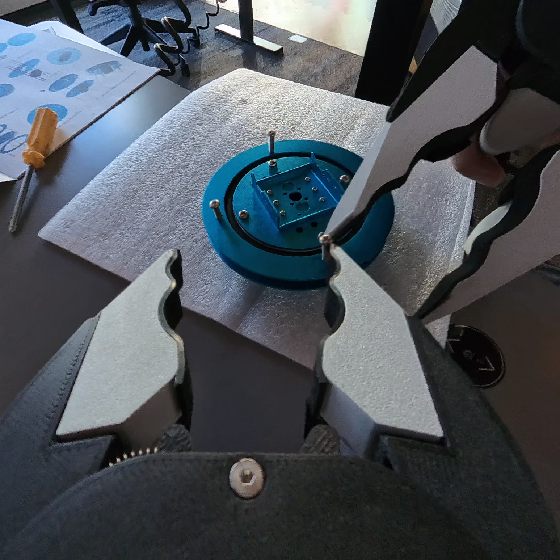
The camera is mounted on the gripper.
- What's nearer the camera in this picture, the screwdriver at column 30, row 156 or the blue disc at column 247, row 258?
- the blue disc
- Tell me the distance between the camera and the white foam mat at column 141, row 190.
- 23.1 cm
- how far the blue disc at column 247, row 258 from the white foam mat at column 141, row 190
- 13.3 cm
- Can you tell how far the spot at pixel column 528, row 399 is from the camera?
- 16.0 cm
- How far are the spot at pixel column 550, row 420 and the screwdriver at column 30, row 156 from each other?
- 39.9 cm
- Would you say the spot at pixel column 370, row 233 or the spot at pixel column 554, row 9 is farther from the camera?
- the spot at pixel column 370, row 233
